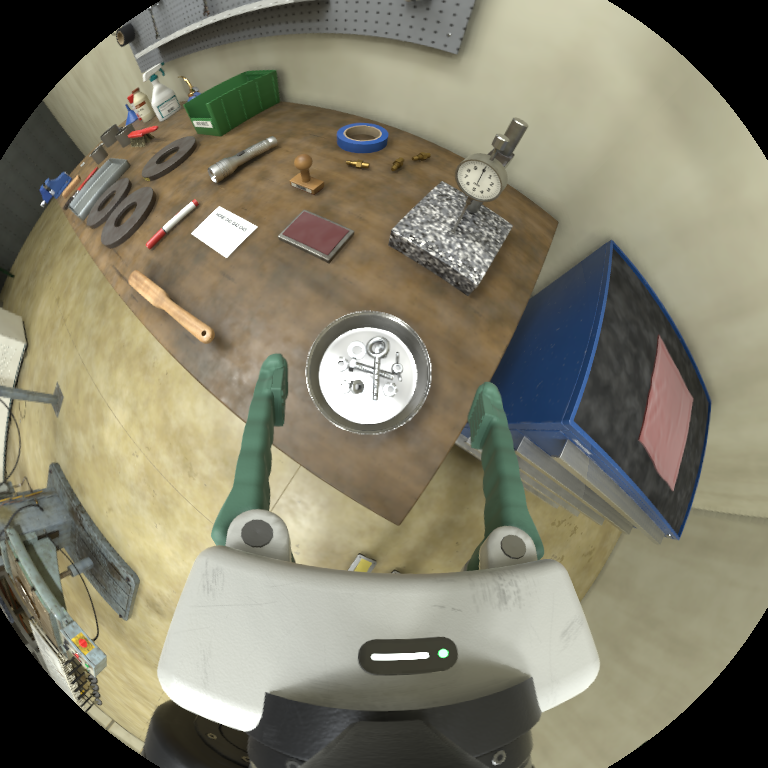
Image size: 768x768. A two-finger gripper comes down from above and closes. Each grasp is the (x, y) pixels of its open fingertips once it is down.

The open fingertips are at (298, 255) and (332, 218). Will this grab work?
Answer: Yes

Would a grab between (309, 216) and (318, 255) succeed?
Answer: No

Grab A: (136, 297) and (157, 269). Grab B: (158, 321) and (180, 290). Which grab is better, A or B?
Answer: B

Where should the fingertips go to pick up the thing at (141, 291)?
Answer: [[163, 319], [179, 294]]

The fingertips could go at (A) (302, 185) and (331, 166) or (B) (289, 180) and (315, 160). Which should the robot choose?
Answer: B

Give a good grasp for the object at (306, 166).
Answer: [[289, 171], [318, 164]]

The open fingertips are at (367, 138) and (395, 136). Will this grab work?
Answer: Yes

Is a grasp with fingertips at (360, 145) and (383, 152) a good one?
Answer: Yes

